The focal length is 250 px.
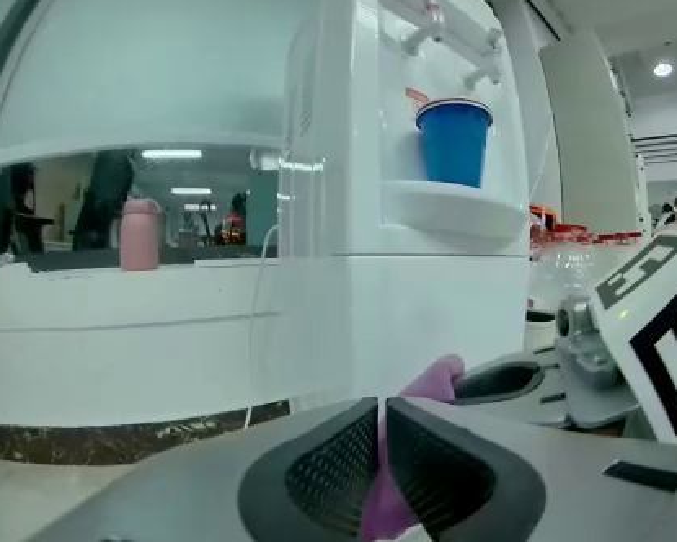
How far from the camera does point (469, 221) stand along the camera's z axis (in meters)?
0.201

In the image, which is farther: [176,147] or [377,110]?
[176,147]

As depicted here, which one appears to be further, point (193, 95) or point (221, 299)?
point (193, 95)

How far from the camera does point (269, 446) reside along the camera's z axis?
2.68 inches

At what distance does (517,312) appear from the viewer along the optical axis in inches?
10.88

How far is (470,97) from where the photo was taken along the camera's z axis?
27.0 cm

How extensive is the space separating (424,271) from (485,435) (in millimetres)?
152

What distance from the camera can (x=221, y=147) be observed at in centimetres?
74.1

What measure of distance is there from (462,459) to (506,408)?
6.2cm

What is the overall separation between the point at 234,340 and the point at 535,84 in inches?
80.74

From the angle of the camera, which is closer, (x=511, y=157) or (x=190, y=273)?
(x=511, y=157)

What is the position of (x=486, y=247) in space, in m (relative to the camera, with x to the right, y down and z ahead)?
(0.160, -0.027, 0.237)

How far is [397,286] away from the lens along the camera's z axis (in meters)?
0.190

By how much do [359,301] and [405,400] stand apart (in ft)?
0.301

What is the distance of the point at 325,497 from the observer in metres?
0.066

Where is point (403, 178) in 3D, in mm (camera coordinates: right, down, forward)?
(60, -88, 220)

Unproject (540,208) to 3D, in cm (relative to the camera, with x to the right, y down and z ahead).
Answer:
(110.4, -36.4, 106.9)

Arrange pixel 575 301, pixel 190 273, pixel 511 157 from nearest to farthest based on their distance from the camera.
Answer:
pixel 575 301, pixel 511 157, pixel 190 273

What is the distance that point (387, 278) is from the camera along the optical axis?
18.6 cm

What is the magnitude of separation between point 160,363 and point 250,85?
2.866 ft

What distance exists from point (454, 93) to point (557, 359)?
322mm

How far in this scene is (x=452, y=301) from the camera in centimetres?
21.6

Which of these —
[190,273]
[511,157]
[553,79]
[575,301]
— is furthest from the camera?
[553,79]
